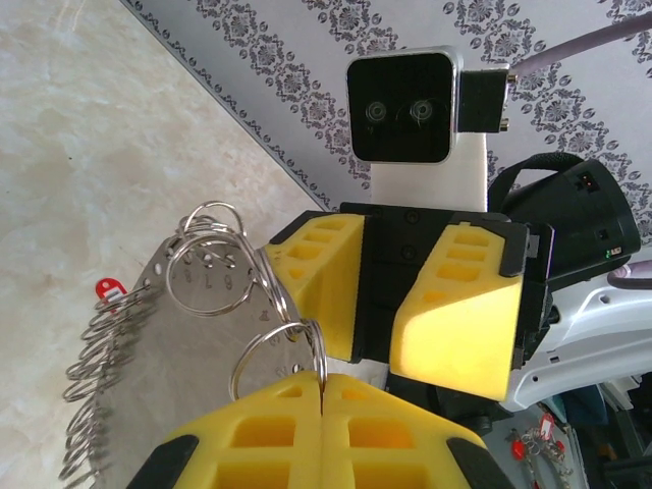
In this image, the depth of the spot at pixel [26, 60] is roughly 414 mm.
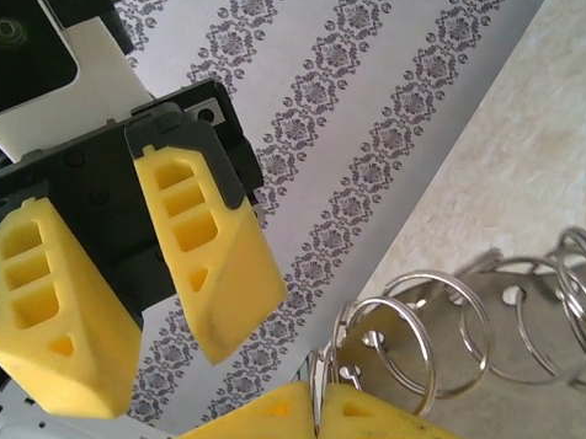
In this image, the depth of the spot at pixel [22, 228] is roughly 139 mm.
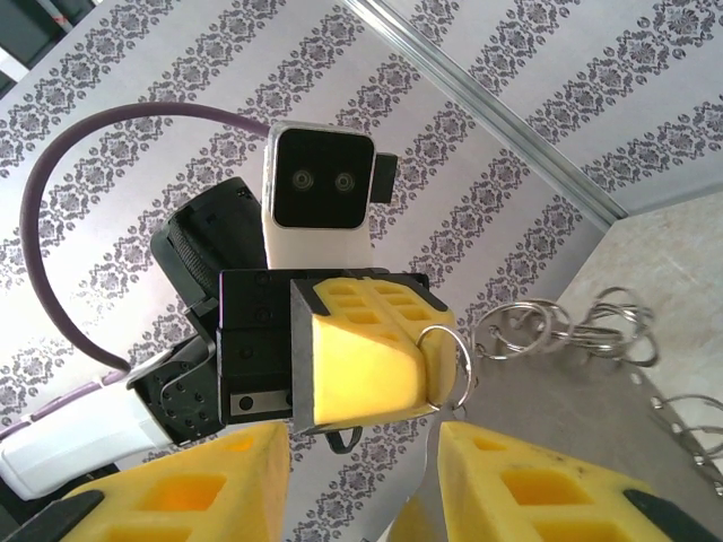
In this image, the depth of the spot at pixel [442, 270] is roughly 802 mm.
